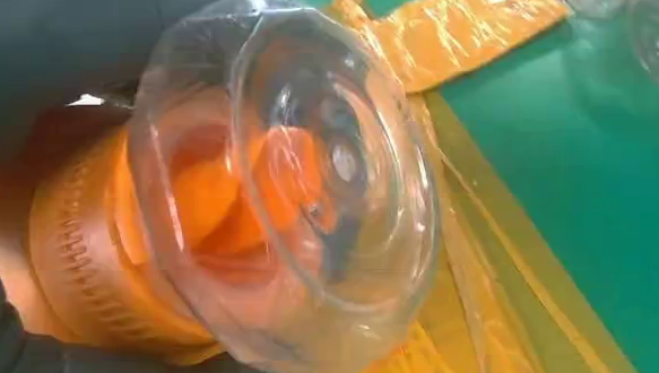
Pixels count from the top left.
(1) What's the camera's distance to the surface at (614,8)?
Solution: Close to 11.6 inches.
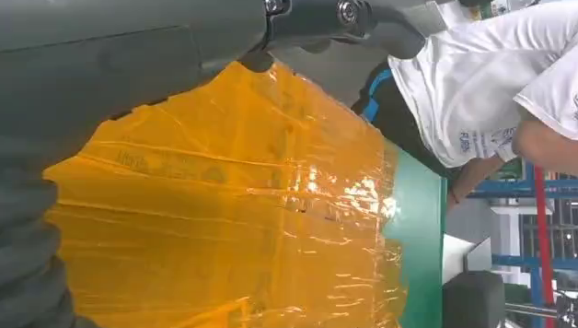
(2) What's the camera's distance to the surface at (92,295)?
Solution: Close to 9.5 inches.
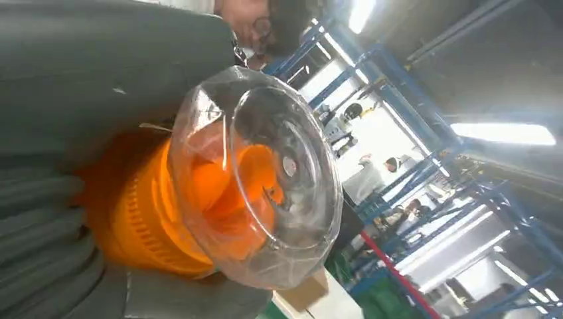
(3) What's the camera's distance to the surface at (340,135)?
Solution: Close to 126.8 inches.
